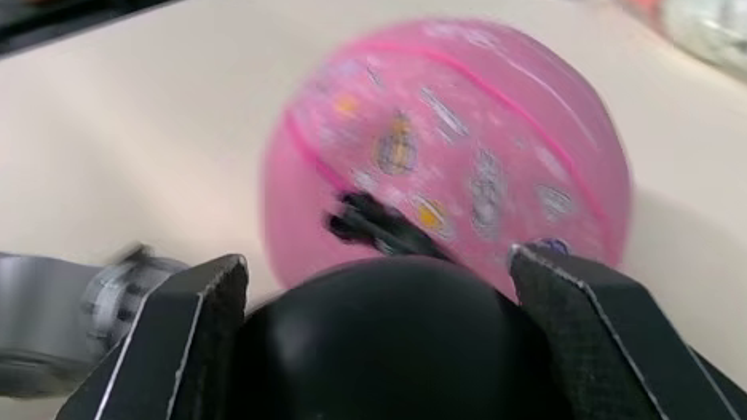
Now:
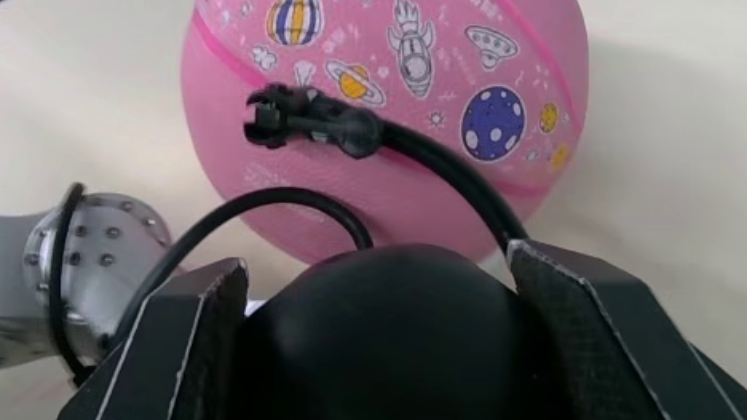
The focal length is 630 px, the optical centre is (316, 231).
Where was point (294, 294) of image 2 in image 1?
on the gripper
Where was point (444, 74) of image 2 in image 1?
[510, 221]
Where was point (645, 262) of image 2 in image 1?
hidden
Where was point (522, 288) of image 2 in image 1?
on the gripper
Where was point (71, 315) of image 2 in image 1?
hidden
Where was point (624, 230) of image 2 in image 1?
hidden
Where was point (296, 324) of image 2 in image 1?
on the gripper
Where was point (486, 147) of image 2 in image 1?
hidden
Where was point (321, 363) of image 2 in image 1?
on the gripper
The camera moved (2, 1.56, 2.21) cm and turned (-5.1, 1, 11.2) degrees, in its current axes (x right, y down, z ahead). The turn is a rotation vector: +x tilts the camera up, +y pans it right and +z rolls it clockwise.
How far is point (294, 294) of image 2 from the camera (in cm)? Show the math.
In image 1: it moves with the camera, so can't triangulate
Depth ≈ 8.8 cm
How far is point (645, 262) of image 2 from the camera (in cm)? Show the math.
In image 1: hidden, so can't triangulate
Depth ≈ 29.2 cm
